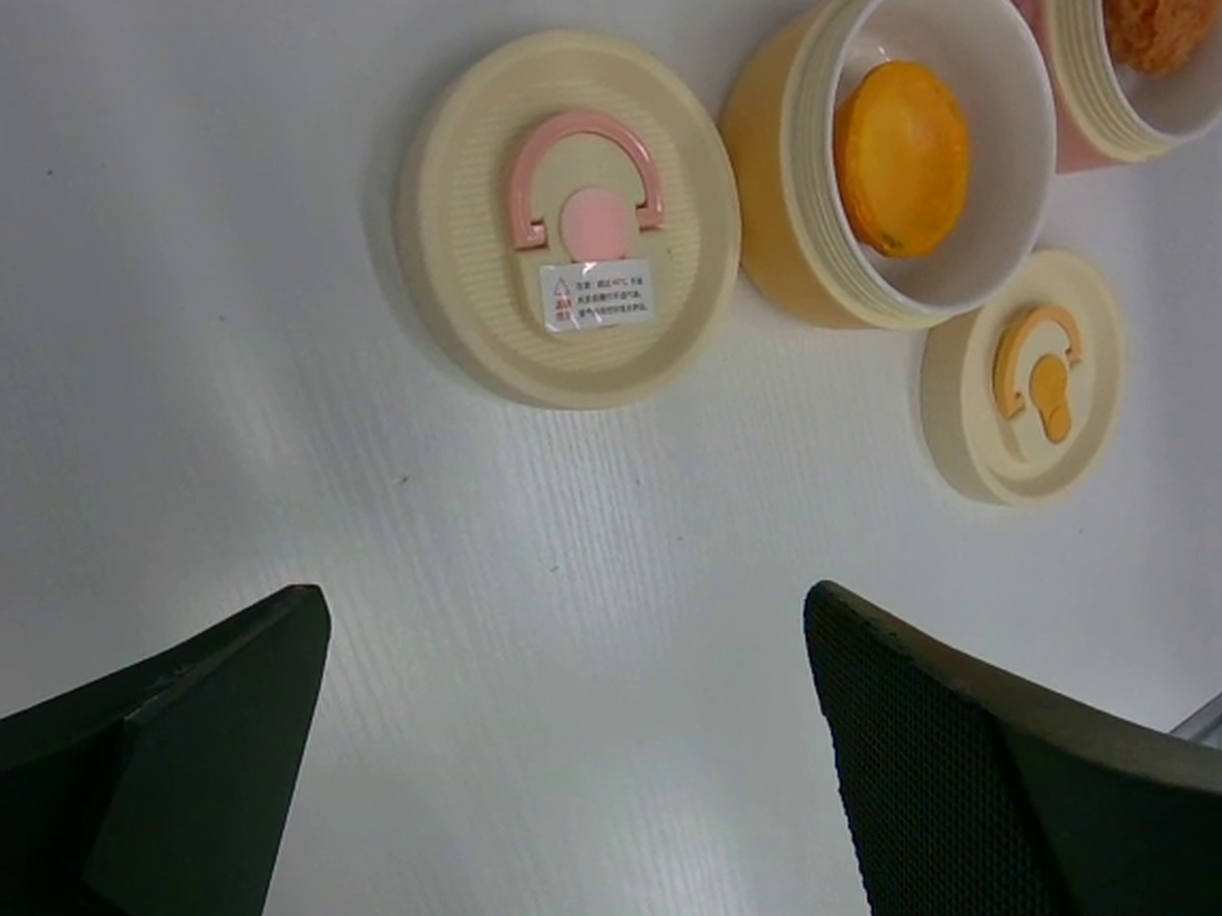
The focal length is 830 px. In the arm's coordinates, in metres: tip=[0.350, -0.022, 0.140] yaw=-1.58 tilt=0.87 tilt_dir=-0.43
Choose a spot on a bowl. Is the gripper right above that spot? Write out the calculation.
Bowl: at (804, 258)
Where the gripper would land: (393, 525)
Offset right in the picture ≈ 0.128 m
Offset up in the picture ≈ 0.084 m
Picture right, in the arm's axes = (cos(yaw), sin(yaw)) = (cos(-1.58), sin(-1.58)) = (-0.009, -1.000)
Picture up, in the arm's axes = (-sin(yaw), cos(yaw)) = (1.000, -0.009)
Move = offset right × picture right + offset up × picture up = 0.128 × (-0.009, -1.000) + 0.084 × (1.000, -0.009) = (0.083, -0.129) m
Target = tip + move = (0.350, -0.022) + (0.083, -0.129) = (0.433, -0.151) m
Distance to move = √(0.083² + (-0.129)²) = 0.153 m
Lined up (within 0.02 m)? 0.153 ≥ 0.02, so no
